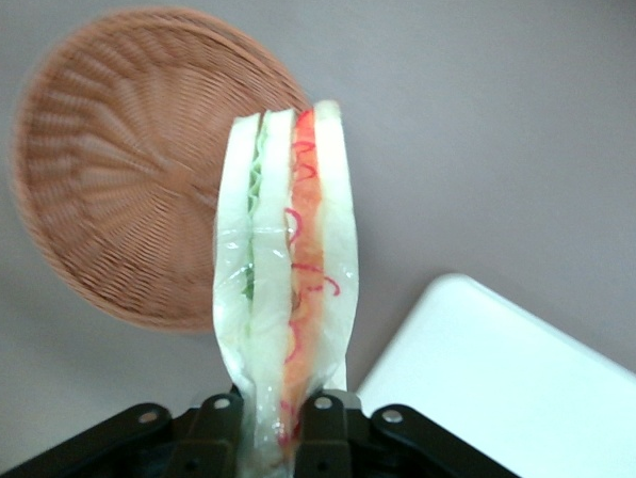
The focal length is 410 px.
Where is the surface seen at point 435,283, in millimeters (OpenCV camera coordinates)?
(124, 47, 438)

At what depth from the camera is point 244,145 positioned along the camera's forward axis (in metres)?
0.163

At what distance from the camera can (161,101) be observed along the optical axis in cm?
39.9

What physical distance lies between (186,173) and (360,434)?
13.96 inches

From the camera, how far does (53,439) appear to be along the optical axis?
0.500m

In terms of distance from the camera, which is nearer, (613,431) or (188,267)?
(188,267)

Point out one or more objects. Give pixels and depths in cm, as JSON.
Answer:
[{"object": "brown counter", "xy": [505, 115], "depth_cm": 40.2}, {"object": "sandwich", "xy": [286, 297], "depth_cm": 13.0}, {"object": "tray", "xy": [525, 392], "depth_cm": 46.0}, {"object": "basket", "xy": [131, 163], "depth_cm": 41.2}]

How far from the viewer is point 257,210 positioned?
5.60 inches

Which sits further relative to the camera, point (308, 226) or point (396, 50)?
point (396, 50)

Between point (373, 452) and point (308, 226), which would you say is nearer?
point (373, 452)

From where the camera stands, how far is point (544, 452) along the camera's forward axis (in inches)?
18.75

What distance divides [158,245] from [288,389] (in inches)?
13.76

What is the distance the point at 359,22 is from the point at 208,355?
1.257ft

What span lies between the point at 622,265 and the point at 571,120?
0.162 metres

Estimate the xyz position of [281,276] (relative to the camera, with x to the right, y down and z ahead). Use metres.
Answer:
(-0.012, 0.012, 0.132)

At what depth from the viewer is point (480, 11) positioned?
1.254ft

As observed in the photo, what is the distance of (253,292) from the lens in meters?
0.131

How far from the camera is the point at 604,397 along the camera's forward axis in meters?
0.458
